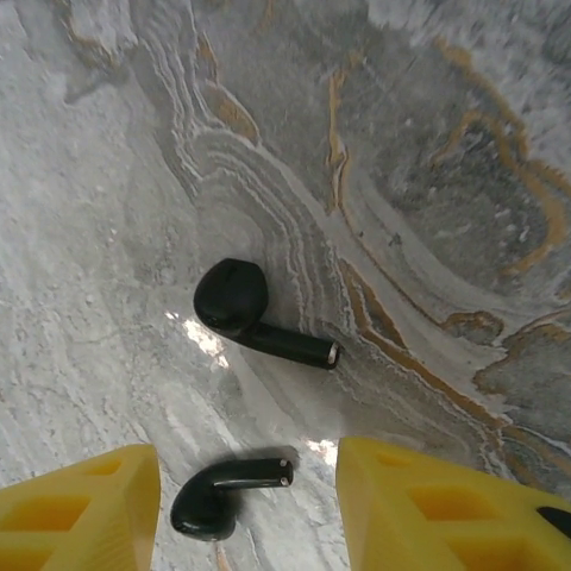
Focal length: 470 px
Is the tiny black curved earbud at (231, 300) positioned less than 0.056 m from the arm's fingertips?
Yes.
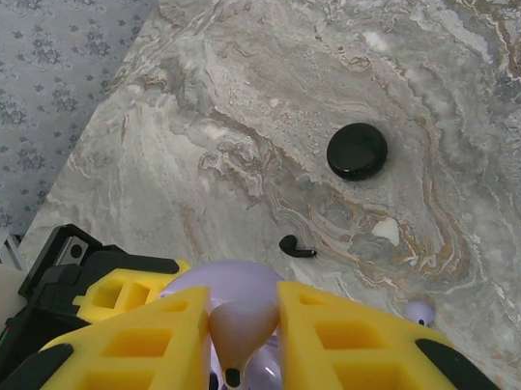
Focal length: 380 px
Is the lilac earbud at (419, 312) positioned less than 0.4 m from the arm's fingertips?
Yes.
